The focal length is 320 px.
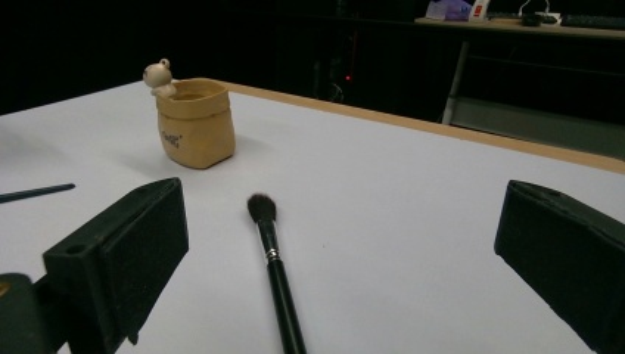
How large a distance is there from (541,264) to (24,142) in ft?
1.731

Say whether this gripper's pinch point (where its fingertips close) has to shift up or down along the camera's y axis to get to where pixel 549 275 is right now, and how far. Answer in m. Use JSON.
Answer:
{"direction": "down", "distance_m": 0.017}

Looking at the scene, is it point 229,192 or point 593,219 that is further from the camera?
point 229,192

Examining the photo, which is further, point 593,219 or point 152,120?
point 152,120

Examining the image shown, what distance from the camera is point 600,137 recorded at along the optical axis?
1.338 meters

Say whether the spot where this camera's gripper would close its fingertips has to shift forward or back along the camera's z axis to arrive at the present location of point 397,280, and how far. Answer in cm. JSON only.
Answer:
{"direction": "forward", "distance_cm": 10.1}

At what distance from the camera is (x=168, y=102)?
308mm

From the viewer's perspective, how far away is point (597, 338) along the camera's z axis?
6.4 cm

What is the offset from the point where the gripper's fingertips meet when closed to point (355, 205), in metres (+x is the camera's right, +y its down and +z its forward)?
(0.031, 0.019, 0.176)

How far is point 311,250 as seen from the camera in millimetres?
239

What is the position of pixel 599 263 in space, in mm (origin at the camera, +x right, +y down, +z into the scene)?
(57, 17, 63)

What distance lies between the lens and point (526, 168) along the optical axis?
13.67 inches

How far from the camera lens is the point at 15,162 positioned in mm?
353

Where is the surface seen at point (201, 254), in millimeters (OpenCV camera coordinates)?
(-82, 57, 236)

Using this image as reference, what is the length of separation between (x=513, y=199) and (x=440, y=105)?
1765 millimetres

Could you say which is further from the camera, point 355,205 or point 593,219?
point 355,205

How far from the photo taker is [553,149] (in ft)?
1.386

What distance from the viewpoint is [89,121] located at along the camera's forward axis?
1.491 ft

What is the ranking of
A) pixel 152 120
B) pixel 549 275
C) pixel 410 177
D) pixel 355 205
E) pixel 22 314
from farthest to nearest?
pixel 152 120, pixel 410 177, pixel 355 205, pixel 549 275, pixel 22 314

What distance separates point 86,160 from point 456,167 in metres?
0.414

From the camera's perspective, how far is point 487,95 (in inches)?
60.18

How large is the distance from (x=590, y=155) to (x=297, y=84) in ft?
4.357

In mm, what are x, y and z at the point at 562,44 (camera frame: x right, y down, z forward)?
(692, -365, 878)

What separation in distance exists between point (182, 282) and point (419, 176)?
0.242 meters

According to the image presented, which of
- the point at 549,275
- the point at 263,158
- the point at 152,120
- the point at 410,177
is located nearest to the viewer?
the point at 549,275

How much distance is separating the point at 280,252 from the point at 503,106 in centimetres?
161.5

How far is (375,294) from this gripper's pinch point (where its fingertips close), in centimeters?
12.0
